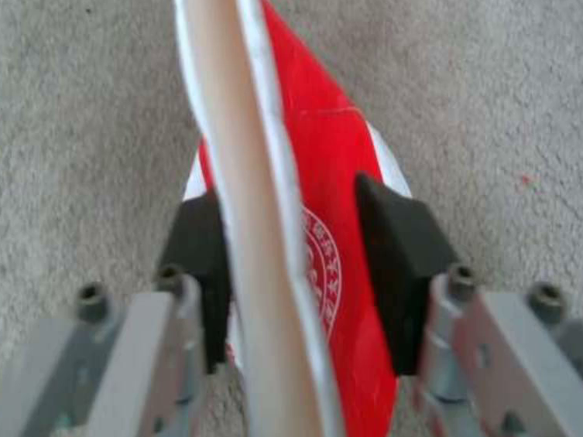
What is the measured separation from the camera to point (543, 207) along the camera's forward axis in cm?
18.6

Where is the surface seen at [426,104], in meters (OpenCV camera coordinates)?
(0.065, -0.042, 0.187)

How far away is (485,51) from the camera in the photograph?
7.45 inches

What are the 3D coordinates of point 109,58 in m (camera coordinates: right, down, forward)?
(-0.091, -0.060, 0.179)

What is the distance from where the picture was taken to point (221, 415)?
17.3 cm

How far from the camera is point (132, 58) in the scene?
0.18 meters

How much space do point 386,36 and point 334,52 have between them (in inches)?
1.04

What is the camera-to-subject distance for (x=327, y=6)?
7.38 inches

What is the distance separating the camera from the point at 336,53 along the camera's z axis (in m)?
0.19

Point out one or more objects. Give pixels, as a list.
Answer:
- red-and-white carton [324, 233]

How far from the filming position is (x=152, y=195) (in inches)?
6.91

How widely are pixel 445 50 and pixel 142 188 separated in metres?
0.16

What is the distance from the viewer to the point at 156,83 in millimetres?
180

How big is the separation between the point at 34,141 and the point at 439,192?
0.20 metres
